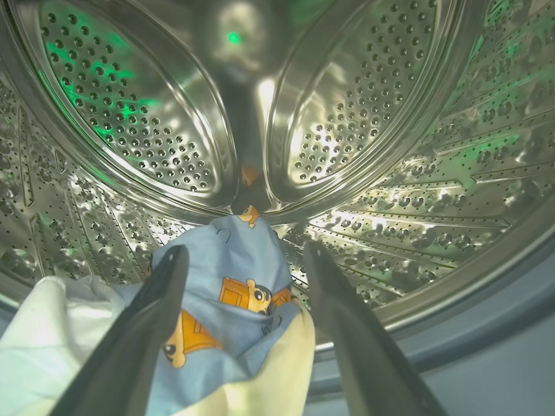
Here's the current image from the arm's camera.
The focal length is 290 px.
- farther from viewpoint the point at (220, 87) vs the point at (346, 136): the point at (346, 136)
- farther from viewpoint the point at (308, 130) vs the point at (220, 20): the point at (308, 130)
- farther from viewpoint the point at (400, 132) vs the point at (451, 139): the point at (400, 132)
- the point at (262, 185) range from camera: 40 cm
